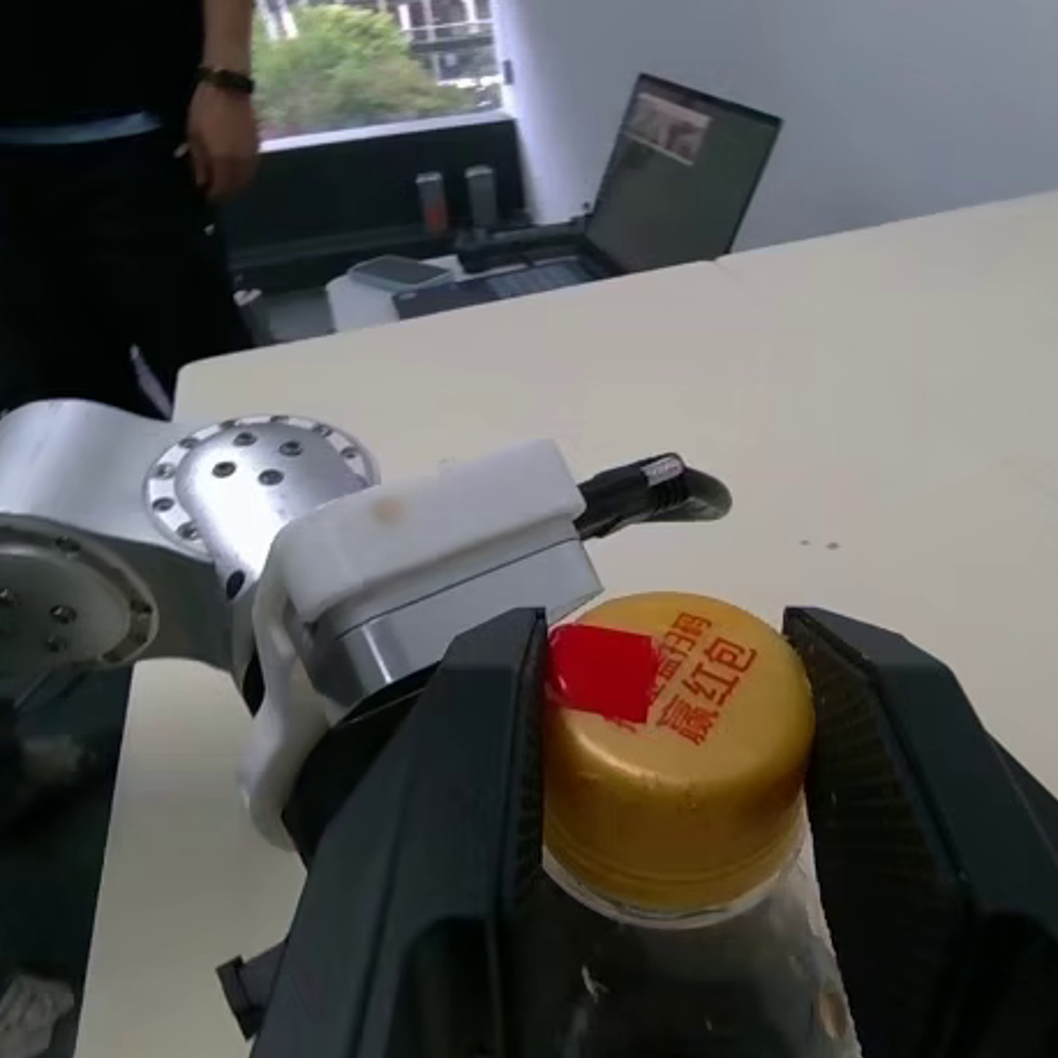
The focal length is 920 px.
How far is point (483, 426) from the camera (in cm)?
47.0
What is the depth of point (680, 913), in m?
0.086
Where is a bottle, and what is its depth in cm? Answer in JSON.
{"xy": [680, 975], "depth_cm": 9.4}
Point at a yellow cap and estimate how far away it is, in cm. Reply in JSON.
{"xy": [668, 809], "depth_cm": 7.9}
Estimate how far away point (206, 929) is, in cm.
25.2
